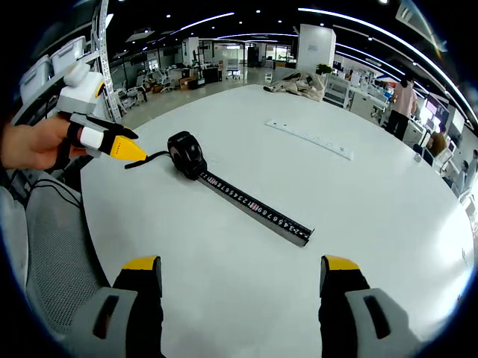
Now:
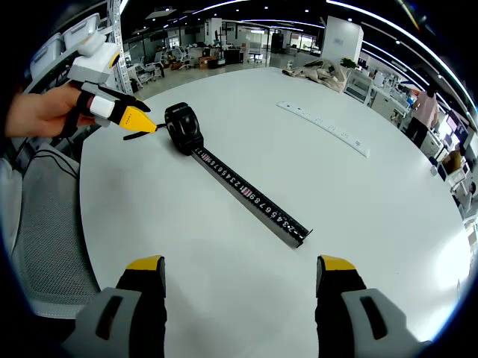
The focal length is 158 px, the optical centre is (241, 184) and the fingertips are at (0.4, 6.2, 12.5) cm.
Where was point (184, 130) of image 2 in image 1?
[190, 157]
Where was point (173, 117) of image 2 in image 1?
[178, 146]
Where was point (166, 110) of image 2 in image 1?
[170, 140]
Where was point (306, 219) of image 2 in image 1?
[307, 222]
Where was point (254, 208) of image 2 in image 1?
[263, 219]
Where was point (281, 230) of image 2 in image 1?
[288, 234]
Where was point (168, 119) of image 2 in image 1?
[173, 148]
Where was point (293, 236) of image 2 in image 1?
[300, 237]
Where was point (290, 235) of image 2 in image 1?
[296, 236]
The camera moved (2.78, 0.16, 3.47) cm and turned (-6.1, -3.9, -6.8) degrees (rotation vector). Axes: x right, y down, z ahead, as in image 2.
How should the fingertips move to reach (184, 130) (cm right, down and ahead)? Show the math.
In image 1: (190, 157)
Lens distortion: too large to triangulate
Depth ~ 24.2 cm
Right of the camera ~ -9.5 cm
Down from the camera ~ -9.1 cm
Offset = (right, down, depth) - fingertips = (-9.5, -9.1, 24.2) - (0.4, 6.2, 12.5) = (-9.9, -15.3, 11.7) cm
Between the fingers? no
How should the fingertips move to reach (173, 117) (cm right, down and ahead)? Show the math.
In image 1: (178, 146)
Lens distortion: too large to triangulate
Depth ~ 23.2 cm
Right of the camera ~ -11.5 cm
Down from the camera ~ -11.3 cm
Offset = (right, down, depth) - fingertips = (-11.5, -11.3, 23.2) - (0.4, 6.2, 12.5) = (-11.9, -17.5, 10.7) cm
Between the fingers? no
